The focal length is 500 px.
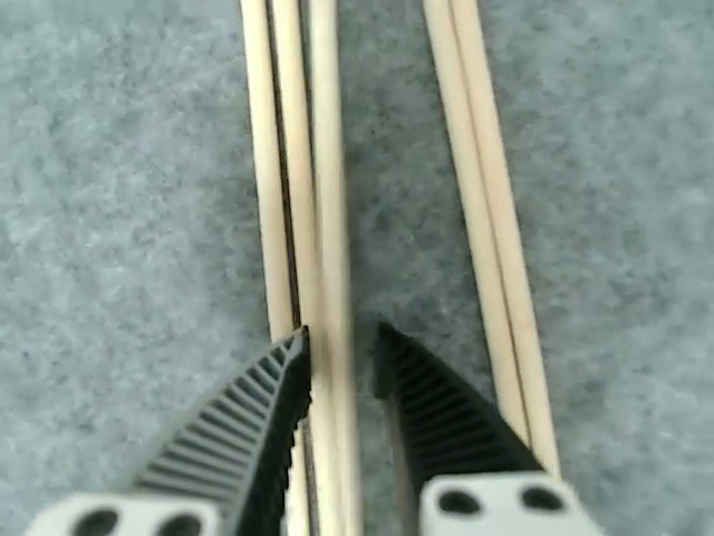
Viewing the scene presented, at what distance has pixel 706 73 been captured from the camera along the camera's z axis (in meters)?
0.112

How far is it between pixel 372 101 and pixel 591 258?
0.207 ft

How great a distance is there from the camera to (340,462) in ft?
0.404

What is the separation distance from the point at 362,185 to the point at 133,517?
8.1 cm

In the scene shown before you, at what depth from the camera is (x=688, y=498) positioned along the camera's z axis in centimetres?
12.2

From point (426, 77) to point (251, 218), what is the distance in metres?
0.053

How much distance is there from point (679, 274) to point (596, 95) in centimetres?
4.5

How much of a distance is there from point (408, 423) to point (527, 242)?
0.053m

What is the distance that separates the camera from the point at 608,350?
0.393 ft

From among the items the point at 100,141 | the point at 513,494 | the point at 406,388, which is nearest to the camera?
the point at 513,494

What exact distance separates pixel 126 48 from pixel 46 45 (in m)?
0.021

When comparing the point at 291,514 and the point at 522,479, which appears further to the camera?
the point at 291,514

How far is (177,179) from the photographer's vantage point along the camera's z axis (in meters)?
0.124

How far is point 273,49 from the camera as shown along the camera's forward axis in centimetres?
12.0

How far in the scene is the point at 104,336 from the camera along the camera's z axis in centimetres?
13.0

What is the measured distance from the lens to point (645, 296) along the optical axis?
118 mm

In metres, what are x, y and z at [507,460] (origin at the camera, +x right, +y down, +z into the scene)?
(0.025, 0.032, 0.084)

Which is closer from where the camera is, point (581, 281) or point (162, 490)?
point (162, 490)

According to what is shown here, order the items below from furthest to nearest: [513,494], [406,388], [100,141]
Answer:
[100,141]
[406,388]
[513,494]

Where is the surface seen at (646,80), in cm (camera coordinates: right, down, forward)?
(6.5, -4.2, 11.3)

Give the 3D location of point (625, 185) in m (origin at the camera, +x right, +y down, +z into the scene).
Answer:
(0.062, -0.019, 0.116)

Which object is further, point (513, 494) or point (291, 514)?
point (291, 514)

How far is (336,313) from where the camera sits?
12.0 centimetres
